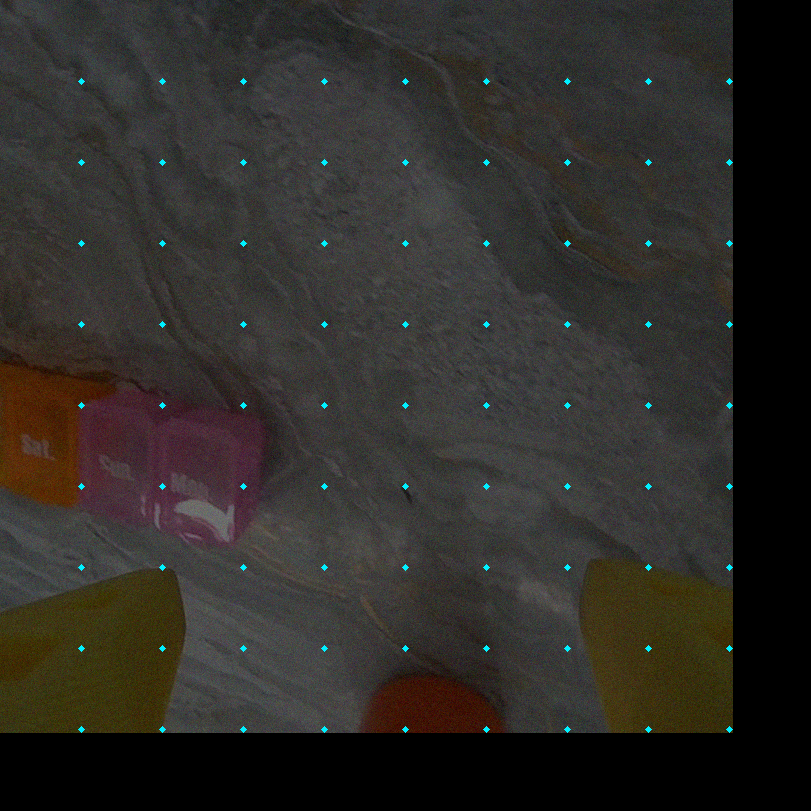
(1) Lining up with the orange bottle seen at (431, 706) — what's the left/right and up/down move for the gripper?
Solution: Just 1.8 cm to the right and 11.1 cm down.
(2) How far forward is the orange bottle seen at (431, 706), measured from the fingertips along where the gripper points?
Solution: Around 5.8 cm to go.
